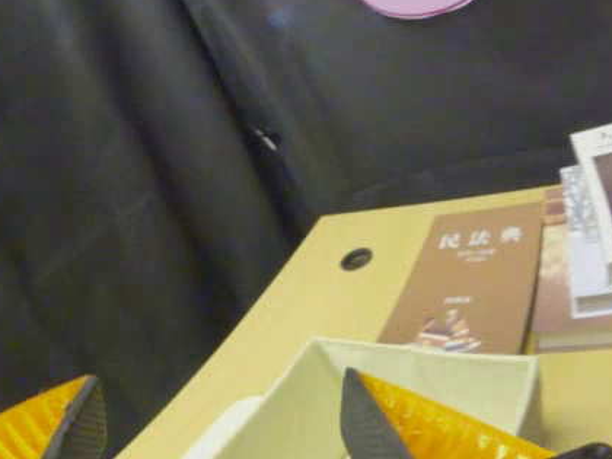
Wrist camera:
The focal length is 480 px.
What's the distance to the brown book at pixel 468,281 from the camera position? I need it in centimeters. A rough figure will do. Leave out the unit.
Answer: 55
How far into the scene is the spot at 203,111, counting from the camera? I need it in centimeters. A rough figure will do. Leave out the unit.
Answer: 93
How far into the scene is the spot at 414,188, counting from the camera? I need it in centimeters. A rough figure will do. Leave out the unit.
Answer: 98
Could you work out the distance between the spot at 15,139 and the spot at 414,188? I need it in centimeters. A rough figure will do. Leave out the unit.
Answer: 77
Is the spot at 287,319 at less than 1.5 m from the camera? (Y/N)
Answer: Y
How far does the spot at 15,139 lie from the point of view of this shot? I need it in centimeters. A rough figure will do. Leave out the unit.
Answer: 68
